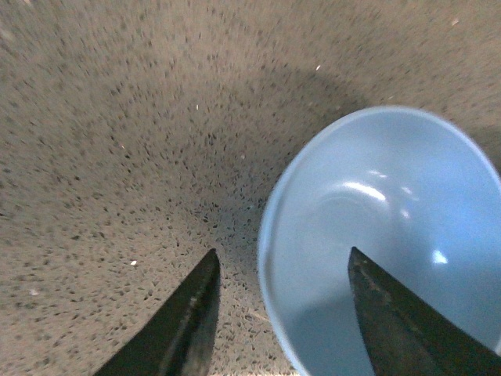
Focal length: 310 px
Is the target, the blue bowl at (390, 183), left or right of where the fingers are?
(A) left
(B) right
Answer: B
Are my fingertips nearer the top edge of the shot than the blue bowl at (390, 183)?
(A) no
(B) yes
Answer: A
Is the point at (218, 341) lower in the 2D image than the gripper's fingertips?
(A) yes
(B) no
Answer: A
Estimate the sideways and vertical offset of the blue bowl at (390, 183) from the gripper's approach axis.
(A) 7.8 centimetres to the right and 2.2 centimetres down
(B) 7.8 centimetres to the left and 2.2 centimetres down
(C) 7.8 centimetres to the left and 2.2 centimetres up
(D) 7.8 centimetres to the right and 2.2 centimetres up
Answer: A
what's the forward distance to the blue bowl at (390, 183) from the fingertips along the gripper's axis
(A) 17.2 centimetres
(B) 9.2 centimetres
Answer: B
